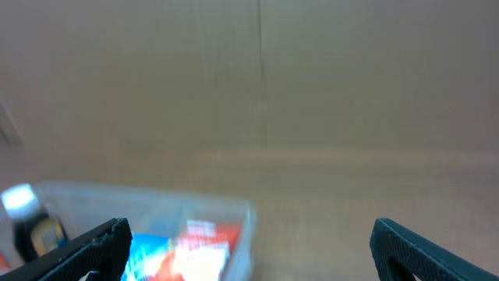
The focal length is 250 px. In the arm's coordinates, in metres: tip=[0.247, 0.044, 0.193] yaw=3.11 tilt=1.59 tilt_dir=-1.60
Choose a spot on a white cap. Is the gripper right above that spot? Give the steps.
White cap: at (19, 200)
Spot straight below the gripper: below the picture
Error right in the picture: about -0.288 m
Error up in the picture: about 0.174 m
Picture right, in the arm's axes = (cos(yaw), sin(yaw)) = (cos(3.11), sin(3.11)) = (-1.000, 0.032)
Picture up, in the arm's axes = (-sin(yaw), cos(yaw)) = (-0.032, -1.000)
Move = error right * picture right + error up * picture up = -0.288 * (-1.000, 0.032) + 0.174 * (-0.032, -1.000) = (0.282, -0.183) m
Goal = tip + move = (0.247, 0.044) + (0.282, -0.183) = (0.529, -0.139) m
Distance to move = sqrt(0.282^2 + (-0.183)^2) = 0.336 m
Lined up (within 0.02 m)? 0.336 >= 0.02, so no
